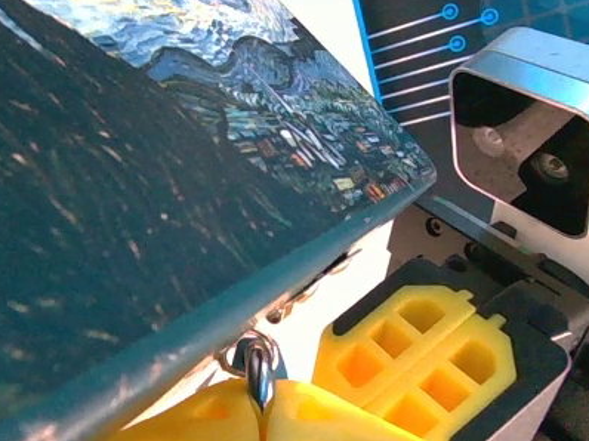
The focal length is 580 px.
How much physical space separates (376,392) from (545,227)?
0.243ft

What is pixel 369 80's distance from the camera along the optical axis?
2.106 ft

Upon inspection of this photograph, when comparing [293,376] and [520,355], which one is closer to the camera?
[520,355]

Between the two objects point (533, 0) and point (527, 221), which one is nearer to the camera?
point (527, 221)

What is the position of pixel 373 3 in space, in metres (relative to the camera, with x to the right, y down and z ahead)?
(0.095, -0.261, 0.692)

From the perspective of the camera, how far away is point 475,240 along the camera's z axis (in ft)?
0.600

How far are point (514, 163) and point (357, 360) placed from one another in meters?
0.066

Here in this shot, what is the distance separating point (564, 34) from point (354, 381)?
591mm

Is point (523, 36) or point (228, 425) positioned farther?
point (523, 36)

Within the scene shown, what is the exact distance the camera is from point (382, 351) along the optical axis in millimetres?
158

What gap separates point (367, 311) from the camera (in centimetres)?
16.7

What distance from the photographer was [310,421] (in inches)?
3.10

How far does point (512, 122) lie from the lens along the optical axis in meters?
0.144

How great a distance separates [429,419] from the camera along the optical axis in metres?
0.142

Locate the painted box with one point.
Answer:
[49, 147]

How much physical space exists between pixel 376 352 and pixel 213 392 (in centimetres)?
8.0

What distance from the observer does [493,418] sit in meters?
0.140

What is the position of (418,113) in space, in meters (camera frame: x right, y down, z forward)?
(0.147, -0.128, 0.695)
